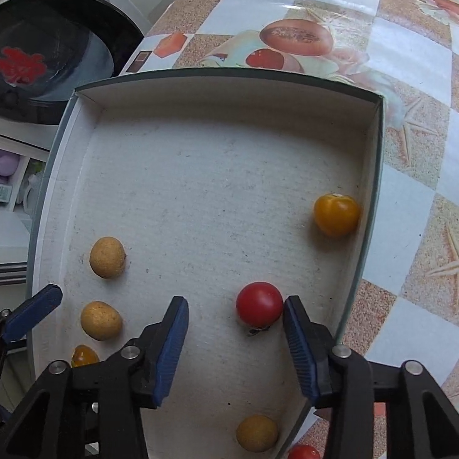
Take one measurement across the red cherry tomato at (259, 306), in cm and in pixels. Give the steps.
Physical span ≈ 2.3 cm
Edge pixels: (259, 282), (259, 328)
Span in pixels = 328 − 282 = 46 px
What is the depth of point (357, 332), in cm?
12.1
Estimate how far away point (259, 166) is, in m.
0.135
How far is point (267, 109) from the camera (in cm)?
13.1
